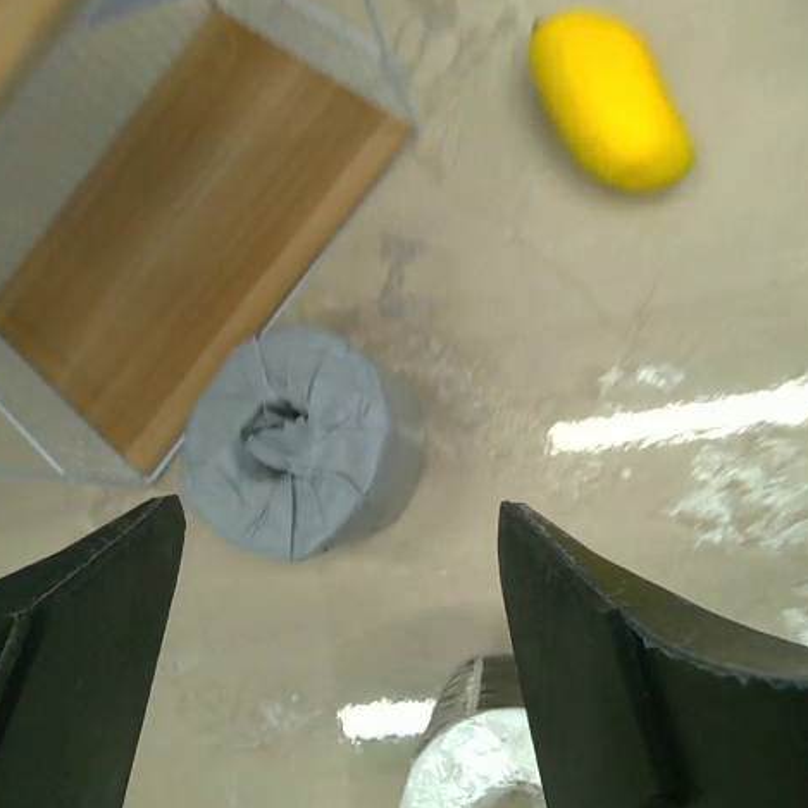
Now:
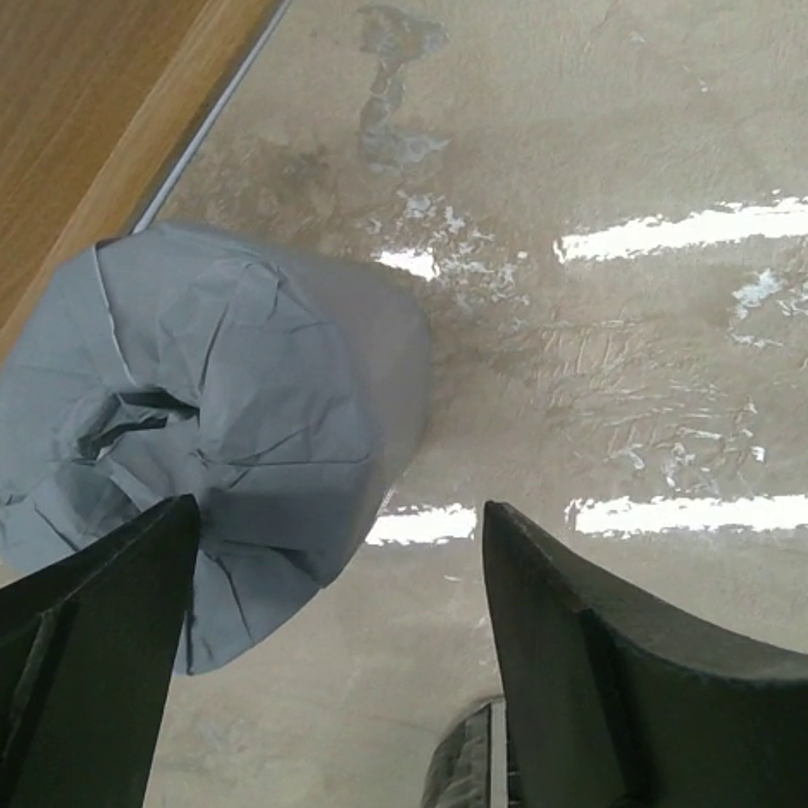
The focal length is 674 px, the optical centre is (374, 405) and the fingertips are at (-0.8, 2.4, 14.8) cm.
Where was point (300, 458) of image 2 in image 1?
[355, 428]
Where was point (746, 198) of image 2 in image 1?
[598, 328]
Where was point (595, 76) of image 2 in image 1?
[509, 268]
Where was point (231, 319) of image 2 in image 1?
[324, 363]
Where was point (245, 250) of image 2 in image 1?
[331, 334]
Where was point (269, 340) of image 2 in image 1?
[342, 372]
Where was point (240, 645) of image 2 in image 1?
[319, 535]
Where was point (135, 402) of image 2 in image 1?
[271, 410]
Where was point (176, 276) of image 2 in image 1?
[297, 346]
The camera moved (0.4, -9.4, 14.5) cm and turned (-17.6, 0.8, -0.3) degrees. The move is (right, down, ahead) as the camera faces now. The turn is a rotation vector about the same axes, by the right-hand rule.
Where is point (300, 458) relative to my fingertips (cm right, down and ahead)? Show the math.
Same point in image 1: (355, 428)
Lens distortion: small
Without the rotation = (355, 428) rotated by (17.6, -0.8, 0.3) degrees = (345, 216)
Disparity in y = 216 - 458 = -242 px
Pixels from centre = 216 - 405 = -189 px
Depth = (focal length * move down - pixels from centre * move ahead) / disparity = (674 * (-9.4) - (-189) * 14.5) / (-242) = (-6335.6 - (-2740.5)) / (-242) = -3595.1 / (-242) = 14.9 cm
Right of the camera = (x - centre x) * depth / focal length = (300 - 374) * 14.9 / 674 = -1.6 cm
Down from the camera = (y - centre y) * depth / focal length = (458 - 405) * 14.9 / 674 = 1.2 cm
Offset = (right, down, depth) - fingertips = (-1.6, 1.2, 14.9) - (-0.8, 2.4, 14.8) = (-0.8, -1.2, 0.1) cm
Is that point where the fingertips would close? maybe
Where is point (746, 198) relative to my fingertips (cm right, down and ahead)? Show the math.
Same point in image 1: (598, 328)
Lens distortion: small
Without the rotation = (598, 328) rotated by (17.6, -0.8, 0.3) degrees = (608, 106)
Disparity in x = 608 - 746 = -138 px
Pixels from centre = 608 - 374 = 234 px
Depth = (focal length * move right - pixels from centre * move ahead) / disparity = (674 * 0.4 - 234 * 14.5) / (-138) = (269.6 - 3393) / (-138) = -3123.4 / (-138) = 22.6 cm
Right of the camera = (x - centre x) * depth / focal length = (746 - 374) * 22.6 / 674 = 12.5 cm
Down from the camera = (y - centre y) * depth / focal length = (198 - 405) * 22.6 / 674 = -6.9 cm
Offset = (right, down, depth) - fingertips = (12.5, -6.9, 22.6) - (-0.8, 2.4, 14.8) = (13.3, -9.3, 7.8) cm
Is that point where the fingertips would close? no
